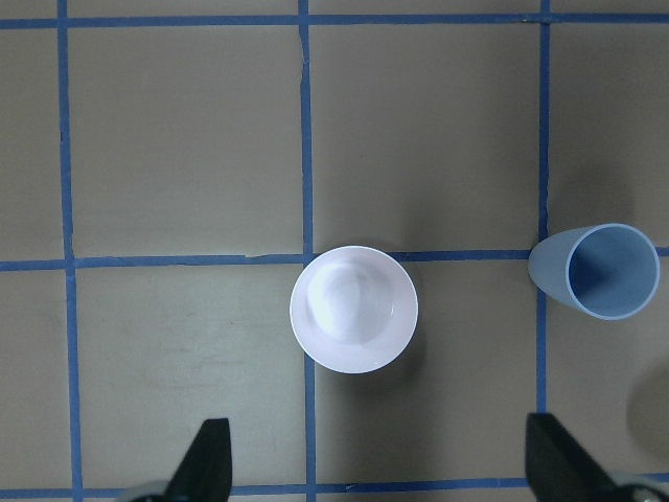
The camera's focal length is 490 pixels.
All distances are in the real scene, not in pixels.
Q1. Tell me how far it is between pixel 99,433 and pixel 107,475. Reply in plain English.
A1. Looks like 1.8 inches.

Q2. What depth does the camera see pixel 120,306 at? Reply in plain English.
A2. 19.3 inches or so.

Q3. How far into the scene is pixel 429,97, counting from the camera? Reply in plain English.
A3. That's 18.8 inches.

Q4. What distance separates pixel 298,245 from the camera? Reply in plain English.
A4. Depth: 19.3 inches.

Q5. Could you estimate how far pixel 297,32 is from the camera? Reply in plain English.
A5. 18.5 inches or so.

